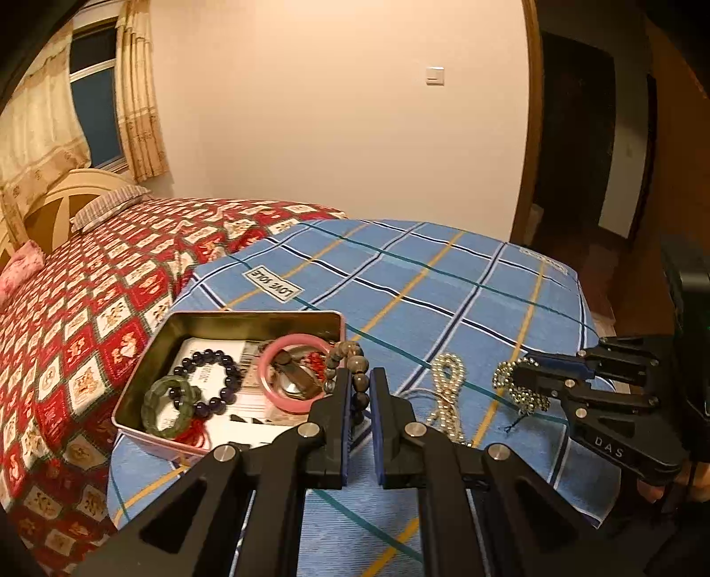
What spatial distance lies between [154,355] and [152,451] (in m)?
0.102

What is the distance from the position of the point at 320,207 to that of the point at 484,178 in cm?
84.5

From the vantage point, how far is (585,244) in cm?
162.0

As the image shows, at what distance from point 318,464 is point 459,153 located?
4.420ft

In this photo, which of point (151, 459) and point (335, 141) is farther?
point (335, 141)

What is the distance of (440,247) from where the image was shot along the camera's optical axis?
41.9 centimetres

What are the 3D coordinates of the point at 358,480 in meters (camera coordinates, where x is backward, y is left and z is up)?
(-0.173, 0.000, -0.129)

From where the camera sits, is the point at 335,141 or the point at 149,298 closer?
the point at 149,298

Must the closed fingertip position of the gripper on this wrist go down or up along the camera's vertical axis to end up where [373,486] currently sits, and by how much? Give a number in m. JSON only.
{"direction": "down", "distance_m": 0.097}

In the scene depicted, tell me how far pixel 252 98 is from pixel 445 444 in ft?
6.842

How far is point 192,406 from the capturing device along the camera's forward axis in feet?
0.642

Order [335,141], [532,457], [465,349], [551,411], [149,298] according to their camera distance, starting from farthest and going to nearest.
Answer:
[335,141] > [149,298] > [465,349] > [551,411] > [532,457]

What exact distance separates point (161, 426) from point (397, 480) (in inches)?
9.46

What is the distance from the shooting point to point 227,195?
203.7 centimetres

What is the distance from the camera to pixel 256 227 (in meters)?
0.543

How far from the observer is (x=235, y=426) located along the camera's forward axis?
20.3cm

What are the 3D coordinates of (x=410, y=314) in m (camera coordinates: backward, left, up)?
(-0.314, -0.061, -0.010)

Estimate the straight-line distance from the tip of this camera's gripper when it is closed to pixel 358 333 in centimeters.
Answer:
16.5

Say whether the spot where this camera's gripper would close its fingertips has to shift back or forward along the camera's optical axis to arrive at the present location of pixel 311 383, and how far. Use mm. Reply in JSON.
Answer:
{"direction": "forward", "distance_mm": 101}

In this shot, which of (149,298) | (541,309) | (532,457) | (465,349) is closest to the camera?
(532,457)

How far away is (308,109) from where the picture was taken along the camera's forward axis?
4.171 feet

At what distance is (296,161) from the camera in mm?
1531

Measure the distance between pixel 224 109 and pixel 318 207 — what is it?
1713mm

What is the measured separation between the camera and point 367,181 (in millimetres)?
1393

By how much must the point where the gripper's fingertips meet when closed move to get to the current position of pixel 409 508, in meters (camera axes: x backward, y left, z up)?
(-0.019, -0.036, -0.106)

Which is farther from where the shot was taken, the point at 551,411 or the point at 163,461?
the point at 551,411

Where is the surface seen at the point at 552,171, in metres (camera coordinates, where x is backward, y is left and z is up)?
(-1.443, -1.433, 0.992)
